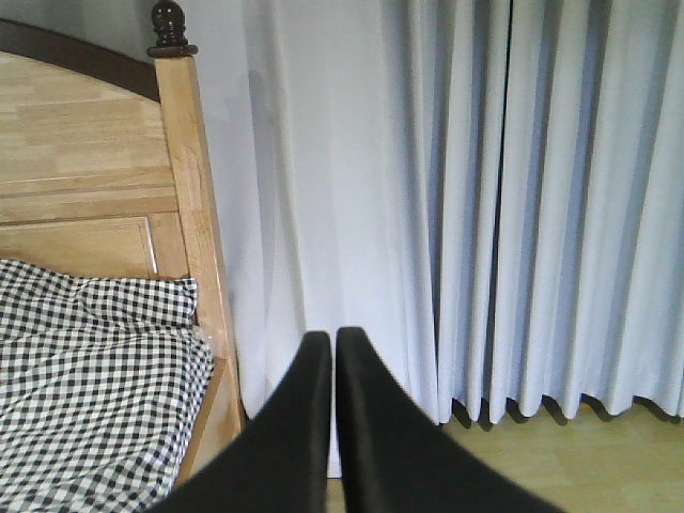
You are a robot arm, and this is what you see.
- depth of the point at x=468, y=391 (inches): 59.5
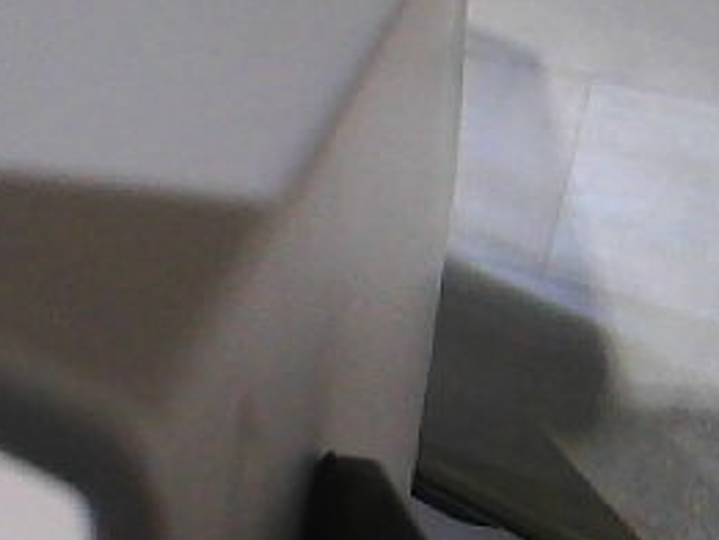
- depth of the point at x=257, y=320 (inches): 4.3
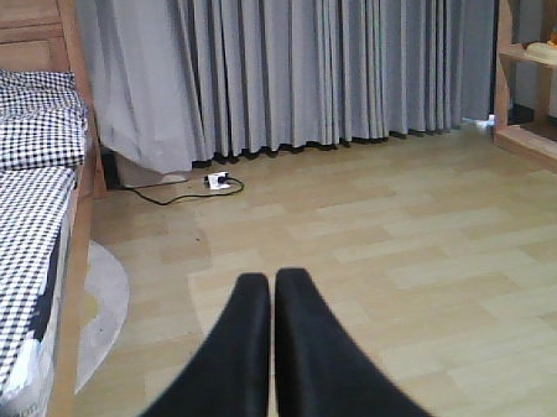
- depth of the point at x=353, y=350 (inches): 3.6
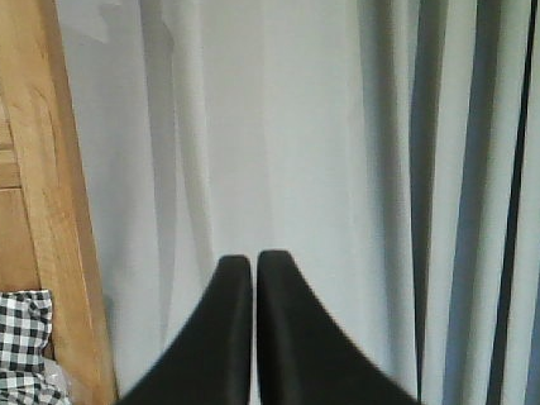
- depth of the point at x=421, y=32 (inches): 37.4
